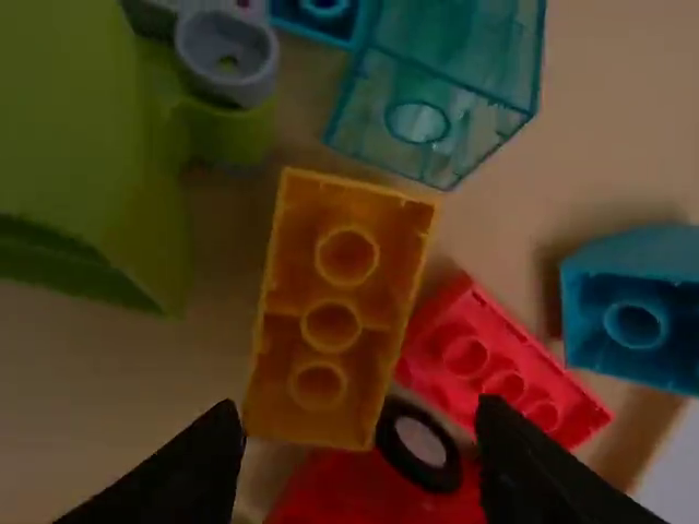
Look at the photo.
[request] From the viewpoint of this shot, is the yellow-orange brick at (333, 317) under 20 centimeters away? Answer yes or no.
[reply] yes
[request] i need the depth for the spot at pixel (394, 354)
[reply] approximately 9.4 centimeters
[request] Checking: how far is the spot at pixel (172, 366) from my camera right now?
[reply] approximately 11.9 centimeters
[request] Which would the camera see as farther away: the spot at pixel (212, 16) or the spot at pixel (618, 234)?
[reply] the spot at pixel (618, 234)
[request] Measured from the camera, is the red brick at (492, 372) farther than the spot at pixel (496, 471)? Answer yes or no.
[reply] yes
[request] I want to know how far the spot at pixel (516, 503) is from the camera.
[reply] approximately 7.7 centimeters
